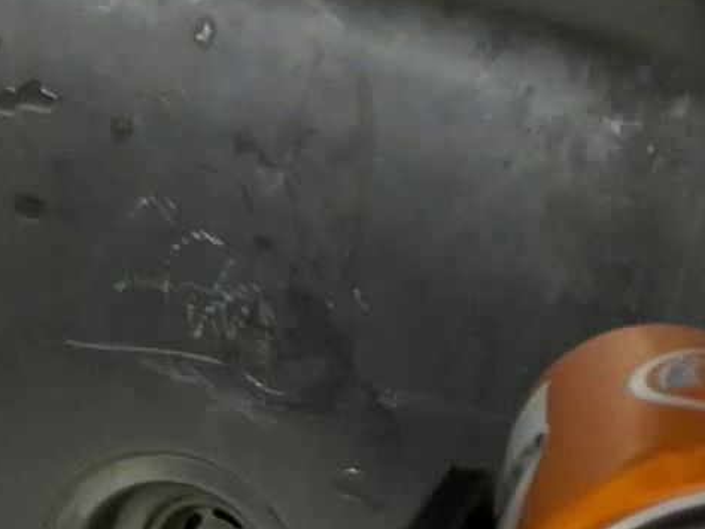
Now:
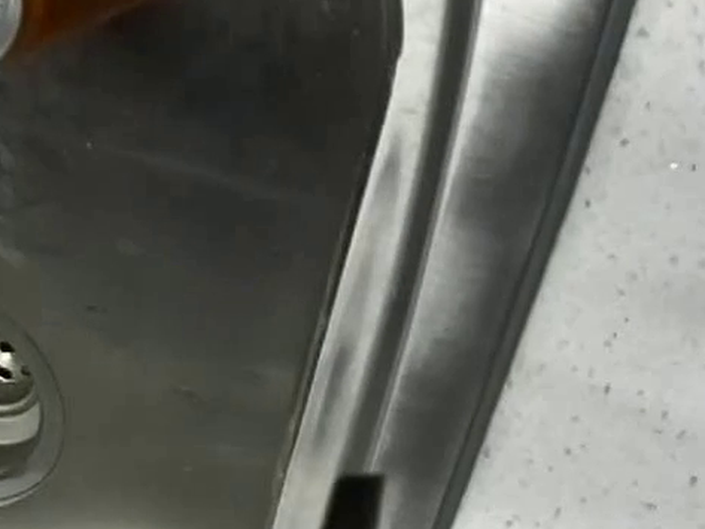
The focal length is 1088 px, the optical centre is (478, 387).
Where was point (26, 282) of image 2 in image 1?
[274, 447]
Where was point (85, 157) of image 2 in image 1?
[351, 305]
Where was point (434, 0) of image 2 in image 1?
out of view
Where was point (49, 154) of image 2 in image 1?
[313, 305]
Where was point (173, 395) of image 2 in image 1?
out of view
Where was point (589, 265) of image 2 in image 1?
out of view
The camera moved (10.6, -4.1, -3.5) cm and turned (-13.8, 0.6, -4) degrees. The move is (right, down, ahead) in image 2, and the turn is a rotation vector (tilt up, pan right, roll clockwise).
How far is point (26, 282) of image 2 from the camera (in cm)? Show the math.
In image 1: (274, 447)
Lens distortion: small
Without the rotation = (274, 447) rotated by (13.8, -0.6, 4) degrees = (264, 167)
Shift in x = 264 - 26 = 238 px
Pixels from centre = 264 - 478 = -214 px
Depth = (focal length * move right - pixels from centre * move ahead) / shift = (1088 * 10.6 - (-214) * (-3.5)) / 238 = (11532.8 - 749) / 238 = 10783.8 / 238 = 45.3 cm
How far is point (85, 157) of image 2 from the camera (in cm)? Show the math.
In image 1: (351, 305)
Lens distortion: small
Without the rotation = (351, 305) rotated by (13.8, -0.6, 4) degrees = (349, 21)
Shift in x = 349 - 85 = 264 px
Pixels from centre = 349 - 478 = -129 px
Depth = (focal length * move right - pixels from centre * move ahead) / shift = (1088 * 10.6 - (-129) * (-3.5)) / 264 = (11532.8 - 451.5) / 264 = 11081.3 / 264 = 42.0 cm
